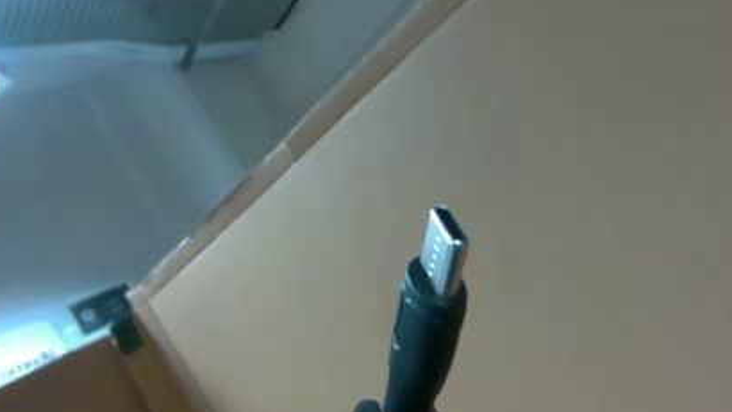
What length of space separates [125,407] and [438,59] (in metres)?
0.77

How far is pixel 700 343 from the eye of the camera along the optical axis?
51.8 cm

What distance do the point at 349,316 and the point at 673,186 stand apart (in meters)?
0.44

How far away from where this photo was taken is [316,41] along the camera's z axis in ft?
8.99

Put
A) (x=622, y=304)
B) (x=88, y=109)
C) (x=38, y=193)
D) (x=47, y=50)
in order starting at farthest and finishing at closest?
(x=88, y=109), (x=38, y=193), (x=47, y=50), (x=622, y=304)

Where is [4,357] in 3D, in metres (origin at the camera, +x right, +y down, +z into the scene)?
(-1.350, 0.570, 2.227)

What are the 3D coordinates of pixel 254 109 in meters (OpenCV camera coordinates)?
(-0.590, -0.516, 3.149)

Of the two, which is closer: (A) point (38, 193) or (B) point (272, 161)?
(B) point (272, 161)

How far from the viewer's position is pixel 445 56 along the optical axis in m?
0.61

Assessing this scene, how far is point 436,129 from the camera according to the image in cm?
64.0

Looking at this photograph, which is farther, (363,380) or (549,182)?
(363,380)

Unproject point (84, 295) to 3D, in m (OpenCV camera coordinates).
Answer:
(-1.201, 0.384, 2.543)

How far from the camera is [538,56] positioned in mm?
554

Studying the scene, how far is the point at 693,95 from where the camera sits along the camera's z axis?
479mm

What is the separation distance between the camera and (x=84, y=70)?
9.229 feet

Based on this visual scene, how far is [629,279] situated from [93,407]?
0.85 metres

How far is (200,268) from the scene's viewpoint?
3.137ft

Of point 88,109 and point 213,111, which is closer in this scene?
point 88,109

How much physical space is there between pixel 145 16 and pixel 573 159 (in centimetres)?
221.8

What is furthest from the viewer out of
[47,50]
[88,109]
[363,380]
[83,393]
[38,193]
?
[88,109]

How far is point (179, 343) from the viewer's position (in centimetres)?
103.9

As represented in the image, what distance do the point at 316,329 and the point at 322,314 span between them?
2.6 cm

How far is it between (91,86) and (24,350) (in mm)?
1297
